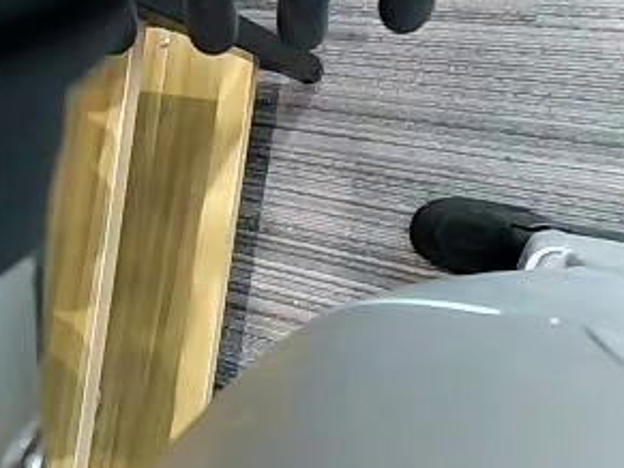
**Question:** depth from camera for the spot at pixel (584,134)
Use millimetres. Leave out the unit.
**Answer:** 571

**Question:** Report the depth value at the spot at pixel (402,254). Use millimetres. Leave out the unit.
**Answer:** 613

**Question:** Tell me: the spot at pixel (472,48) or the spot at pixel (260,419), which is nearer the camera?
**Answer:** spot at pixel (260,419)

**Question:** How long would a straight line from the spot at pixel (526,415) to the spot at pixel (584,134) be (millimetres)? Leave out the unit.
**Answer:** 514

